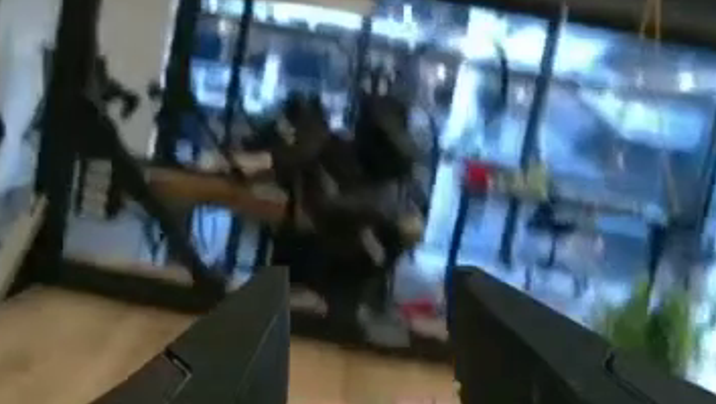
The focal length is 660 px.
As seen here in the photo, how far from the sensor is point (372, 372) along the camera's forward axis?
2.379ft

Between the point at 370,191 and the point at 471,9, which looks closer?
the point at 370,191

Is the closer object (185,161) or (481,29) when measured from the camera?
(185,161)

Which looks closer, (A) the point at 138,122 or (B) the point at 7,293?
(B) the point at 7,293

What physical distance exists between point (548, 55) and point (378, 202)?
394.7cm

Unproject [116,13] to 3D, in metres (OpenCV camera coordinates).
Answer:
(-1.297, -1.012, 3.452)

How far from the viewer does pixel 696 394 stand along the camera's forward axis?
0.226 feet

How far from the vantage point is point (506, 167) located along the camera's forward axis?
14.289 feet

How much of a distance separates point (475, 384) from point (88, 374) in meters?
0.558

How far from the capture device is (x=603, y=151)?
4346 millimetres

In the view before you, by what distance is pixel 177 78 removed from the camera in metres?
2.526

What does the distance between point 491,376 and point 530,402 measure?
0.038ft

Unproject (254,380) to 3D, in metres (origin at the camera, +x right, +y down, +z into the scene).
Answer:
(-0.011, 0.019, 0.072)

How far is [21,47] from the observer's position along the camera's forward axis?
3.157 metres

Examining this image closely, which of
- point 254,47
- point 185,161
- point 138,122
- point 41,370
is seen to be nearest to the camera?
point 41,370

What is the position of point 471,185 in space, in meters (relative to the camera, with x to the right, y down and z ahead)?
(0.737, -0.109, 4.404)

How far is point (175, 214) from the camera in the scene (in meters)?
0.761

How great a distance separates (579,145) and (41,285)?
4031 mm

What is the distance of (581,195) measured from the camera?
438.0 cm

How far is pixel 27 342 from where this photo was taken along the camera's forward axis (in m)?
0.615

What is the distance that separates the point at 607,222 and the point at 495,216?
713 millimetres

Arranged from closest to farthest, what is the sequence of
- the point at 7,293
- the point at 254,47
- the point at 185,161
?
the point at 7,293 < the point at 185,161 < the point at 254,47

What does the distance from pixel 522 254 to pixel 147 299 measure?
3.925m
